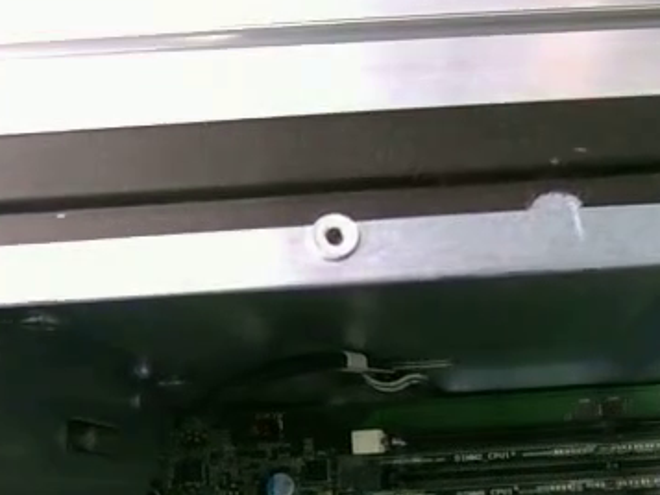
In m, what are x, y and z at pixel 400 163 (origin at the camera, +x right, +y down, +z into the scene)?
(0.007, -0.009, 0.077)

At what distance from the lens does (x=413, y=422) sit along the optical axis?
213mm

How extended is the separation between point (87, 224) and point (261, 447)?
0.15m

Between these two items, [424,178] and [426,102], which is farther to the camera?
[426,102]

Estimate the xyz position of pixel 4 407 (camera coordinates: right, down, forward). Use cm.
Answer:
(-4.9, 2.5, 11.6)

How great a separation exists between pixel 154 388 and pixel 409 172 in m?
0.11

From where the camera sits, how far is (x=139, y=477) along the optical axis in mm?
166

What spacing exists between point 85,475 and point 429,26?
0.670 feet

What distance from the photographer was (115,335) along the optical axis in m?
0.14

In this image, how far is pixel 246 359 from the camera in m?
0.17

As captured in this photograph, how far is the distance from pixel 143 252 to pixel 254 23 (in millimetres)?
227

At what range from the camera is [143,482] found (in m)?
0.17

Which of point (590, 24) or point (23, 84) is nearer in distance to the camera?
point (590, 24)

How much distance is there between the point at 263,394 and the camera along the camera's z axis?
0.678 feet

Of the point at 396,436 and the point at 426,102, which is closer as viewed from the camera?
the point at 396,436

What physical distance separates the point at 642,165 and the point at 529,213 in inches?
0.50

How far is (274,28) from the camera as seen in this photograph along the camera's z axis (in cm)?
28.7

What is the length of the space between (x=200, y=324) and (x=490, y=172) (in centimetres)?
7.7

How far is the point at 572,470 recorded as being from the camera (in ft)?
0.66

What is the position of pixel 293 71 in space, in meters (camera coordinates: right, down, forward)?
(-0.013, -0.064, 0.281)

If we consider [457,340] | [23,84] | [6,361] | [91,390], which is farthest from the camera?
[23,84]

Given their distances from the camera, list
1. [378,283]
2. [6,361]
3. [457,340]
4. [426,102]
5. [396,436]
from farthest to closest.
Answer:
1. [426,102]
2. [396,436]
3. [457,340]
4. [6,361]
5. [378,283]

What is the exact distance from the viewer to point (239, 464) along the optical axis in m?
0.22
